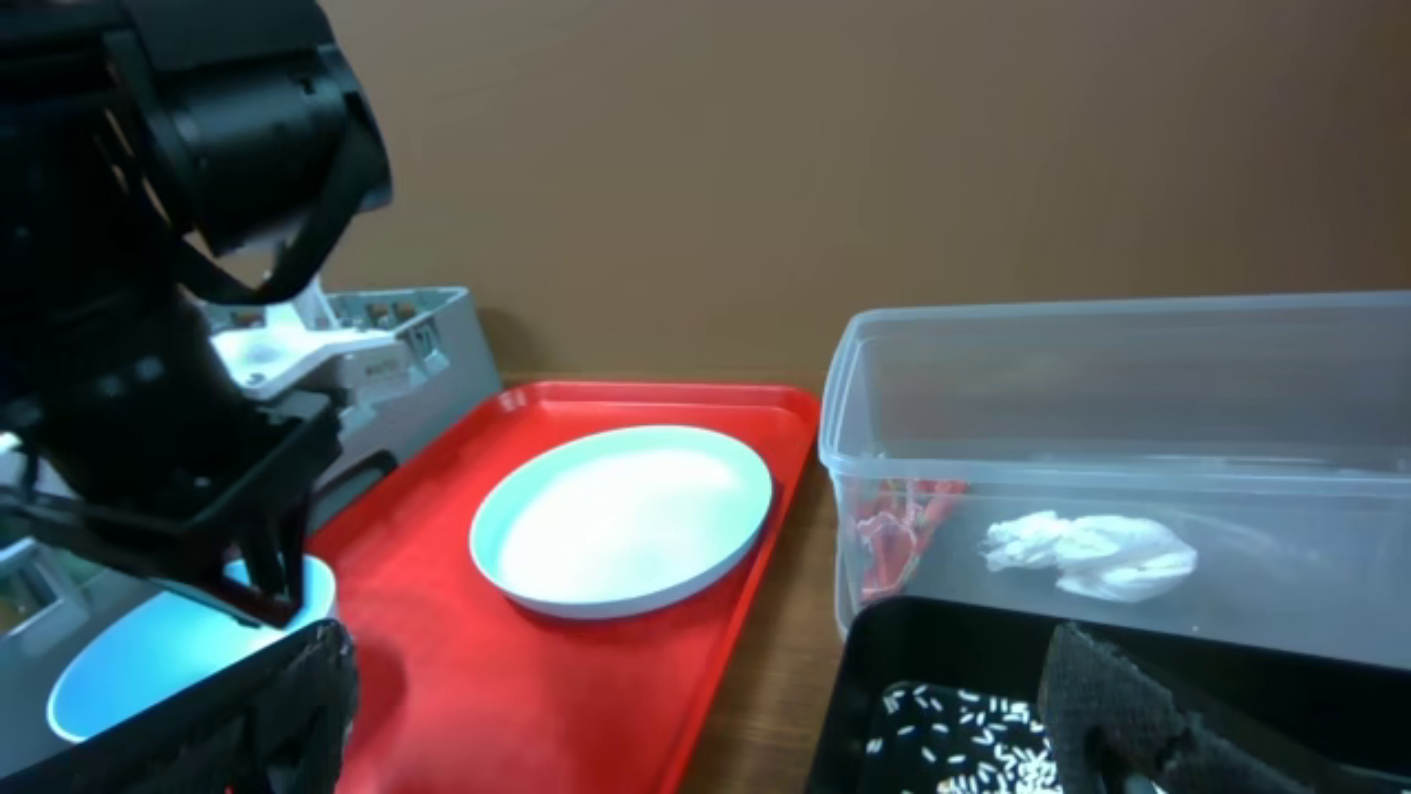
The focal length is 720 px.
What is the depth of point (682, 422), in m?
0.565
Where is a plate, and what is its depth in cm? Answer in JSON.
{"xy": [620, 521], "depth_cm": 45.3}
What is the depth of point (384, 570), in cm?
44.4
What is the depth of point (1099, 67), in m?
0.462
